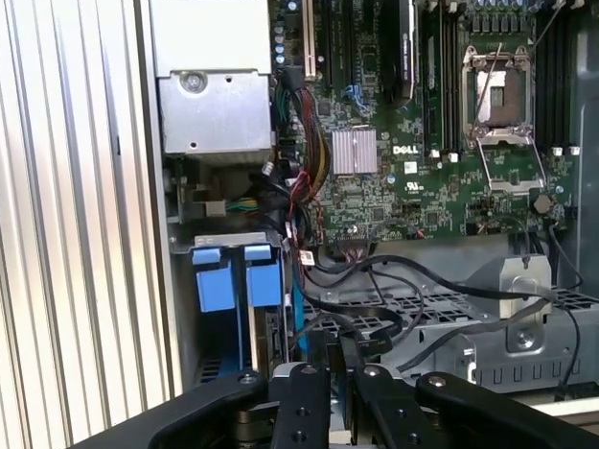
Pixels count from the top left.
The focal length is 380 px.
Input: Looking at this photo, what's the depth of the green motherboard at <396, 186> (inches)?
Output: The camera is 15.3 inches from the green motherboard at <396, 186>.
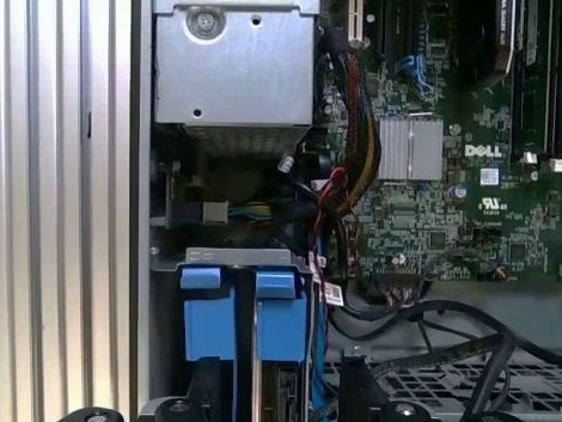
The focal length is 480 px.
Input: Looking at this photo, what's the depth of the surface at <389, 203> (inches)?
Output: The camera is 13.5 inches from the surface at <389, 203>.
